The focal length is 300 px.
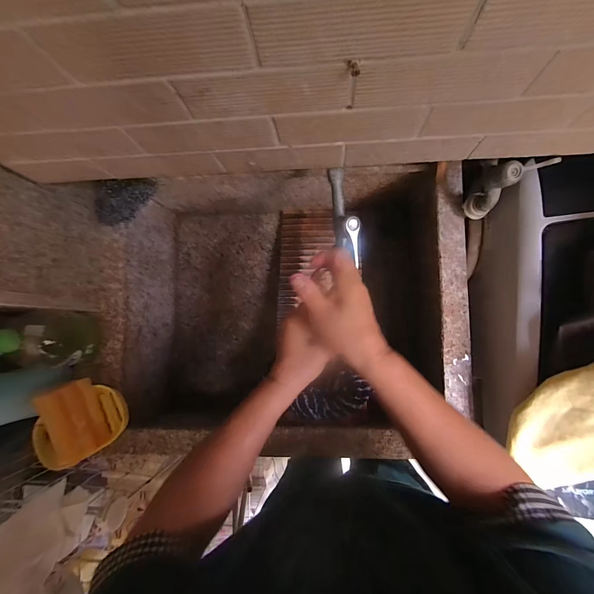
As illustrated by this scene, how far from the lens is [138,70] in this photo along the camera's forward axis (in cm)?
25.0

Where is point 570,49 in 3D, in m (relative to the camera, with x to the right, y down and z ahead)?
(0.206, -0.185, 0.226)

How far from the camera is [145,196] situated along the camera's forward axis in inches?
20.84

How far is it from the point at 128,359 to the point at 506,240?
644mm

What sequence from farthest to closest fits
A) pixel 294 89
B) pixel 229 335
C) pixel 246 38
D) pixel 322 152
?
1. pixel 229 335
2. pixel 322 152
3. pixel 294 89
4. pixel 246 38

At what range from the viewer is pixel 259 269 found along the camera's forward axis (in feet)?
2.41

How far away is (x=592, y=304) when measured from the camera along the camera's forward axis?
1.083 ft

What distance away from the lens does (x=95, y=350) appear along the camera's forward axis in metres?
0.50

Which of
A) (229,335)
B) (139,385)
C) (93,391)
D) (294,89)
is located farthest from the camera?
(229,335)

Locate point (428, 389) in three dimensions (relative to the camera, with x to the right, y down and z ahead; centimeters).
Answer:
(14.2, 10.0, 31.0)

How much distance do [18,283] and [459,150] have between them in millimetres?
563

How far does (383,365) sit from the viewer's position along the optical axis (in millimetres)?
303

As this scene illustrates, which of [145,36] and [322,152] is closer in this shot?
[145,36]

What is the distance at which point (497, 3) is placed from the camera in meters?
0.20

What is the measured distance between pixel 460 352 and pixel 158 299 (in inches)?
23.52

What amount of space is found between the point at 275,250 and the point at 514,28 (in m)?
0.56

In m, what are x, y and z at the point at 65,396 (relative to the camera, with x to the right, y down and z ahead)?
(-0.328, 0.143, 0.425)

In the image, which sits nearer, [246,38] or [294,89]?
[246,38]

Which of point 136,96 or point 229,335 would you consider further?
point 229,335

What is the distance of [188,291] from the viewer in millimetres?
742

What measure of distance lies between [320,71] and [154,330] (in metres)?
0.56

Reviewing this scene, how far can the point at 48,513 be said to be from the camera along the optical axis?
0.35 metres

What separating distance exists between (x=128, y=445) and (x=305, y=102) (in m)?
0.54
